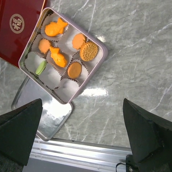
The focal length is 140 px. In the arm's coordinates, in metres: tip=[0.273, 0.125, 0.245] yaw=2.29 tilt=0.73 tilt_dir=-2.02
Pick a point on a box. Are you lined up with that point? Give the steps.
Box: at (102, 57)
Going straight down, the gripper lands at: (115, 73)
Offset right in the picture ≈ -0.023 m
Offset up in the picture ≈ 0.042 m
Picture right, in the arm's axes = (cos(yaw), sin(yaw)) = (cos(2.29), sin(2.29)) = (-0.659, 0.752)
Picture up, in the arm's axes = (-sin(yaw), cos(yaw)) = (-0.752, -0.659)
Move = offset right · picture right + offset up · picture up = -0.023 · (-0.659, 0.752) + 0.042 · (-0.752, -0.659) = (-0.016, -0.045) m
Target = tip + move = (0.273, 0.125) + (-0.016, -0.045) = (0.257, 0.080) m
Length of the move = √((-0.016)² + (-0.045)²) = 0.048 m
Lined up (within 0.02 m)? 0.048 ≥ 0.02, so no
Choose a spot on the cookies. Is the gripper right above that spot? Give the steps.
Cookies: at (57, 56)
Going straight down, the gripper lands at: (115, 73)
Offset right in the picture ≈ -0.145 m
Offset up in the picture ≈ 0.044 m
Picture right, in the arm's axes = (cos(yaw), sin(yaw)) = (cos(2.29), sin(2.29)) = (-0.659, 0.752)
Picture up, in the arm's axes = (-sin(yaw), cos(yaw)) = (-0.752, -0.659)
Move = offset right · picture right + offset up · picture up = -0.145 · (-0.659, 0.752) + 0.044 · (-0.752, -0.659) = (0.062, -0.138) m
Target = tip + move = (0.273, 0.125) + (0.062, -0.138) = (0.335, -0.013) m
Length of the move = √(0.062² + (-0.138)²) = 0.151 m
Lined up (within 0.02 m)? 0.151 ≥ 0.02, so no
